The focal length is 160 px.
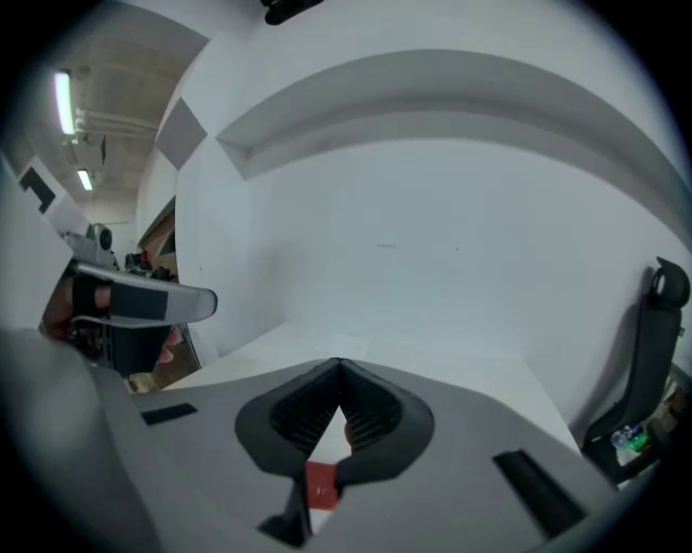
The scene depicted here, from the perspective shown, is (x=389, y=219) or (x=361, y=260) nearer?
(x=389, y=219)

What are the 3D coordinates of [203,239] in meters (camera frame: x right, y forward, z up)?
(-0.500, 0.462, 0.131)

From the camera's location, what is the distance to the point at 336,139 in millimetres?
400

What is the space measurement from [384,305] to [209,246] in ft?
2.06

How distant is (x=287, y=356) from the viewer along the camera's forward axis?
1.253 ft

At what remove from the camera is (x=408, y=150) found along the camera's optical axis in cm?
34.1

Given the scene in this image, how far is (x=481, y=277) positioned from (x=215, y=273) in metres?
0.84

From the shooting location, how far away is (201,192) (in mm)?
423

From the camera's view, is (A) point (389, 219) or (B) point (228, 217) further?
(B) point (228, 217)

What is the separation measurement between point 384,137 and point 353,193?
180 mm

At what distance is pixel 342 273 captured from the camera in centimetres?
46.6

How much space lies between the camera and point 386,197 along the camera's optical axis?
0.38 meters

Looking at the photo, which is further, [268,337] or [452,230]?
[268,337]

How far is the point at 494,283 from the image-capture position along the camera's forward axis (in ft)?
1.04

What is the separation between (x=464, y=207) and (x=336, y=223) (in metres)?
0.33

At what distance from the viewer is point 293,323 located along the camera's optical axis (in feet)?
1.86

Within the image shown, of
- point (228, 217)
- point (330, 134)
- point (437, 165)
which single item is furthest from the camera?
point (228, 217)

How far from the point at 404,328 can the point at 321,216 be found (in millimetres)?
397

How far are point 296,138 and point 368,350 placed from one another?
2.316ft

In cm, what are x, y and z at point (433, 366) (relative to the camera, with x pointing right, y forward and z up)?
(21.2, 34.0, -22.0)

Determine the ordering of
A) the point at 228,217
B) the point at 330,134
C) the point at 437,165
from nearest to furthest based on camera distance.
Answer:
the point at 437,165 → the point at 330,134 → the point at 228,217

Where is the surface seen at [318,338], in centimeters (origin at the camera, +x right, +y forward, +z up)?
(-8.3, 47.4, -18.9)

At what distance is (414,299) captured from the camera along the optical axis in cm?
40.0
